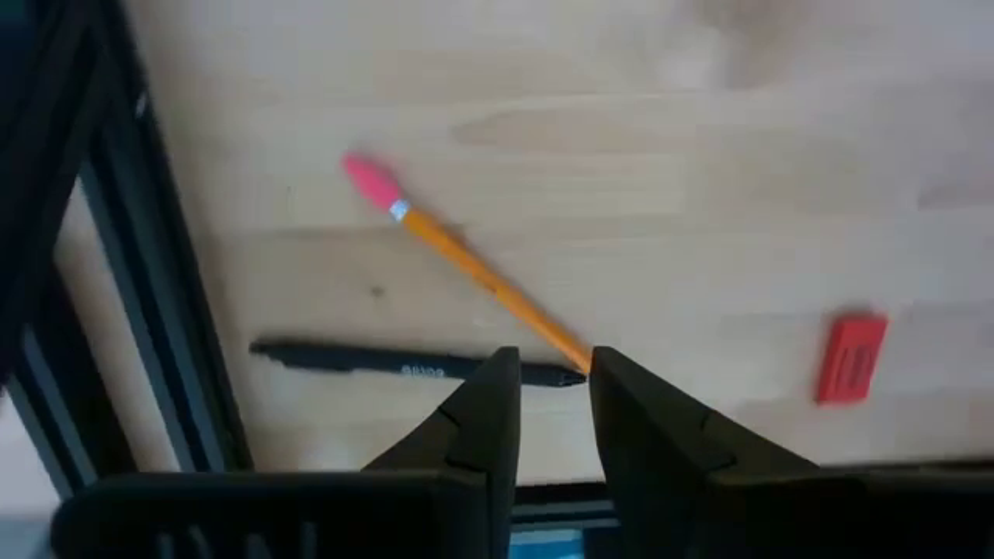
Input: Would the red eraser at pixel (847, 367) sit on the left once the photo is rotated through 180 degrees?
Output: yes
Input: Where would you grab the red eraser, its right or left side, to pull it in toward the middle of the image?
Output: left
